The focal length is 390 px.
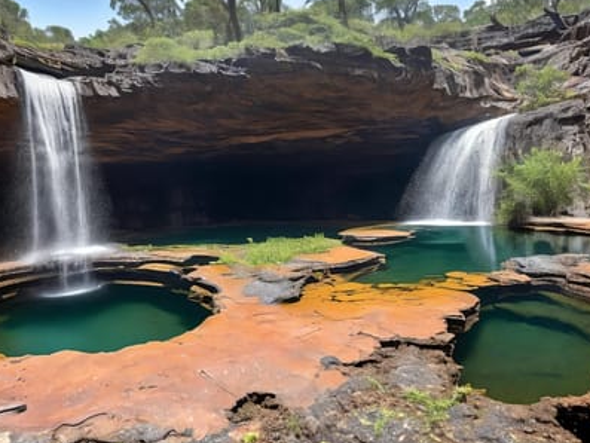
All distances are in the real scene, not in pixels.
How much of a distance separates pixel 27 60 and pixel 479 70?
1325cm

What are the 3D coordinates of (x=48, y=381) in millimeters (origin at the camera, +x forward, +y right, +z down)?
(2704, -1729, 1123)

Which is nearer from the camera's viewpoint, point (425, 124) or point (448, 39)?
point (425, 124)

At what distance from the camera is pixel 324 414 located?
2.14 metres

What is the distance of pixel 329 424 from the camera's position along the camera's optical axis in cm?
204

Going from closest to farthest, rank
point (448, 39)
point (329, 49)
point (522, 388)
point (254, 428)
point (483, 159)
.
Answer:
point (254, 428) → point (522, 388) → point (329, 49) → point (483, 159) → point (448, 39)

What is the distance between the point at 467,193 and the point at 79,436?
530 inches

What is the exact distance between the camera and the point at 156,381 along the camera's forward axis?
261 centimetres

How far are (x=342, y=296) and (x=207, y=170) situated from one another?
14674 millimetres

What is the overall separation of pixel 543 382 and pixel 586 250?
521 centimetres

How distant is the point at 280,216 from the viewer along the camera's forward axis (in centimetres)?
1908

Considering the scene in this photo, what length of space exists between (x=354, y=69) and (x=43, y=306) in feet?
28.5

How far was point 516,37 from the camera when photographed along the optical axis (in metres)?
20.4

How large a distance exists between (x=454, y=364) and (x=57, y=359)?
3087 mm

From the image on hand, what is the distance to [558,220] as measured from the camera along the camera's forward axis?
374 inches

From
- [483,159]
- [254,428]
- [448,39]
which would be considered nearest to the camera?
[254,428]

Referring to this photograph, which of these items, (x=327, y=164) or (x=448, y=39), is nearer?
(x=327, y=164)

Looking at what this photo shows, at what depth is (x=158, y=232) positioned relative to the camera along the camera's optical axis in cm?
1444

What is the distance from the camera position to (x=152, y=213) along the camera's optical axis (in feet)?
56.1

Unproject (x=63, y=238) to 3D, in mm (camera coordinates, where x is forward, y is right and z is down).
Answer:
(11206, -6639, 506)

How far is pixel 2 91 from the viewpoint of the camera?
7.37m

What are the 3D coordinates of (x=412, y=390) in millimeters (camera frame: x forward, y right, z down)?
(2346, 718, 1035)

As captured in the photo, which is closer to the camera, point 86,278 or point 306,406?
point 306,406
